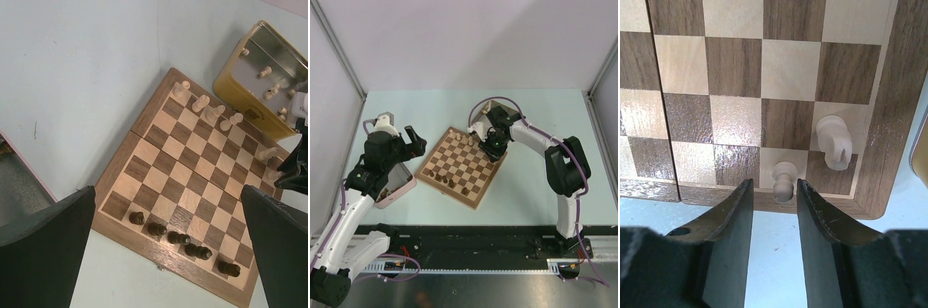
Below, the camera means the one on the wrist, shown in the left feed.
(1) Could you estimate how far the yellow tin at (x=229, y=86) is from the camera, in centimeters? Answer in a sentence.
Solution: The yellow tin at (x=229, y=86) has a depth from the camera of 43.4 centimeters.
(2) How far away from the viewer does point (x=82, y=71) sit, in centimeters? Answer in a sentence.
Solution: Looking through the camera, point (x=82, y=71) is about 39.4 centimeters away.
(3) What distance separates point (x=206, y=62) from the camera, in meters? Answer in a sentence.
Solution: From where the picture was taken, point (x=206, y=62) is about 0.481 meters away.
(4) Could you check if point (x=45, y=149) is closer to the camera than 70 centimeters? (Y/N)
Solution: Y
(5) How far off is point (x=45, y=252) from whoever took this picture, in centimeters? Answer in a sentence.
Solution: The depth of point (x=45, y=252) is 9.4 centimeters.
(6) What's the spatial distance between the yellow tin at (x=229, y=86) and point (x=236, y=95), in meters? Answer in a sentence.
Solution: The Euclidean distance from the yellow tin at (x=229, y=86) to point (x=236, y=95) measures 0.020 meters.
